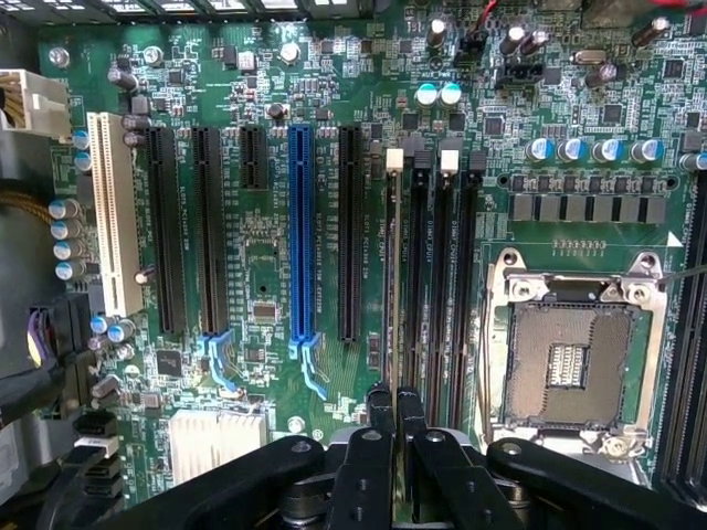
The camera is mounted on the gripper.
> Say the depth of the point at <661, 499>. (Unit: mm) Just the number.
80
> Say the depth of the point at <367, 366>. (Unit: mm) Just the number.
198
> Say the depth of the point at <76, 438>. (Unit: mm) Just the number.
214
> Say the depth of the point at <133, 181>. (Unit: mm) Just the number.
190
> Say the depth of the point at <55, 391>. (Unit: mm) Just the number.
156
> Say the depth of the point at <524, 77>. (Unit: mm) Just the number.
163
